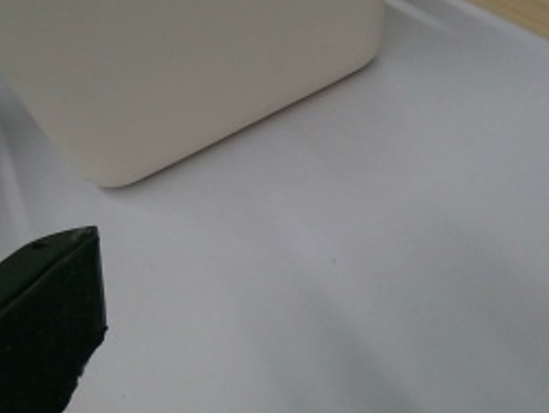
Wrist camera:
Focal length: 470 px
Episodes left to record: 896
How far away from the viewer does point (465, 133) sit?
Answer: 302 mm
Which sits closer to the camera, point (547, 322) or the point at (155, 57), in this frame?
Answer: point (547, 322)
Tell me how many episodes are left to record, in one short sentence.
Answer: There are 896 episodes left to record.
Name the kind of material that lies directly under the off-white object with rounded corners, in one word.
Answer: Cloth
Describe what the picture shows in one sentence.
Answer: A smooth off-white object with rounded corners sits on a pale, slightly wrinkled cloth, with a dark gripper finger at the lower left and a bit of wood-coloured surface at the top right.
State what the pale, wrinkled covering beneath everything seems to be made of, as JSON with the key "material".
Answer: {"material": "fabric"}
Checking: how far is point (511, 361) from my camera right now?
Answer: 208 mm
